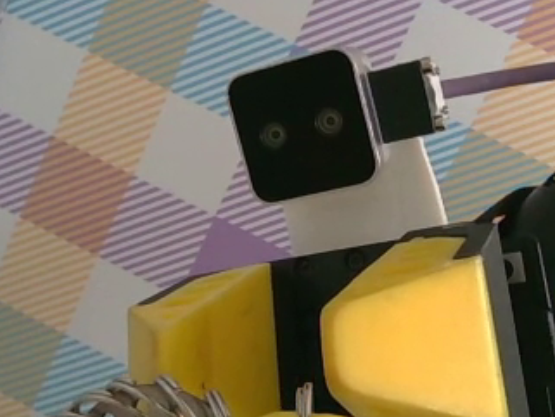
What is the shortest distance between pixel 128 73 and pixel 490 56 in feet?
1.091

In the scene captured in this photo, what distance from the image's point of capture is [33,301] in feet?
2.248

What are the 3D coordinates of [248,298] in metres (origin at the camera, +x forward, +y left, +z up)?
(0.170, 0.007, -0.022)

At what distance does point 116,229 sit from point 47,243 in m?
0.073

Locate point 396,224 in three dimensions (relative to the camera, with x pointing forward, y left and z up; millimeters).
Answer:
(215, -38, -5)

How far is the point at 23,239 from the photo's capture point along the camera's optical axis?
67.8cm

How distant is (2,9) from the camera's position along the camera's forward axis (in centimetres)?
64.9

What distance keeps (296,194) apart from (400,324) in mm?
92

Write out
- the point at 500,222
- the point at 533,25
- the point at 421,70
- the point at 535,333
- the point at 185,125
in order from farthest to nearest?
the point at 185,125 → the point at 533,25 → the point at 500,222 → the point at 421,70 → the point at 535,333

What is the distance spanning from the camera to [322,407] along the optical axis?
0.592 ft

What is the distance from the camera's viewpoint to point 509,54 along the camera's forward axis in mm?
593

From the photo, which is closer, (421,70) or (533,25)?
(421,70)

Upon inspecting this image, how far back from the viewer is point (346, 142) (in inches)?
7.90

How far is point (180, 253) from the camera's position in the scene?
2.160 ft

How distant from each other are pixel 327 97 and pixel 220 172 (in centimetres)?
44.9

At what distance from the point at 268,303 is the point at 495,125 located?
47.5cm

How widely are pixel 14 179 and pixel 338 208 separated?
532mm

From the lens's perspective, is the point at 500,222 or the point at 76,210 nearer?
the point at 500,222

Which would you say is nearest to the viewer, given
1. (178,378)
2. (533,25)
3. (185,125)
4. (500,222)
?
(178,378)

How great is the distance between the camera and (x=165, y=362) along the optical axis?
0.129 m

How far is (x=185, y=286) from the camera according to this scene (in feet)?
0.573

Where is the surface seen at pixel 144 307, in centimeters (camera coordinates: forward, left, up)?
(15.6, 3.0, -2.2)

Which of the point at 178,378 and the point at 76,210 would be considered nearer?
the point at 178,378
